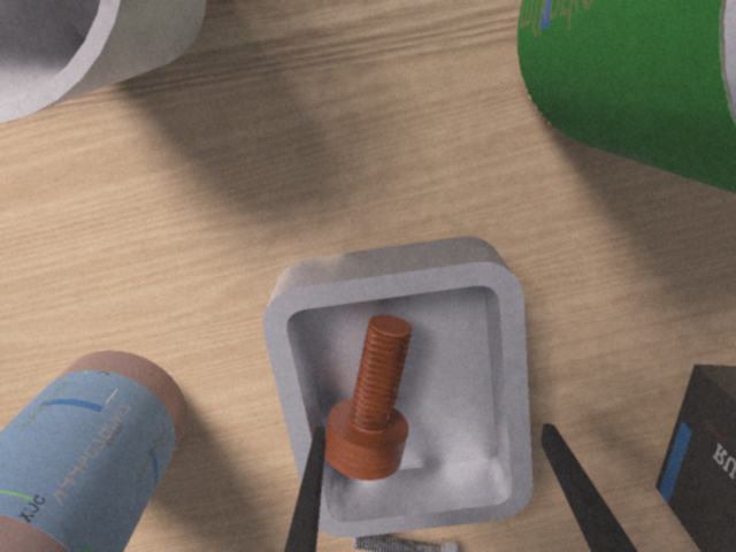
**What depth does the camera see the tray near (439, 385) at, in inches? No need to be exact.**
8 inches.

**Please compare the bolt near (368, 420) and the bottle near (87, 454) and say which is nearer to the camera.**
The bottle.

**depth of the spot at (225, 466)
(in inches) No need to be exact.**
9 inches.

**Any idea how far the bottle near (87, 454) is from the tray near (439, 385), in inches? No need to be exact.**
5 inches.

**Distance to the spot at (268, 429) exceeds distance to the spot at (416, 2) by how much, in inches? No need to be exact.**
2 inches.

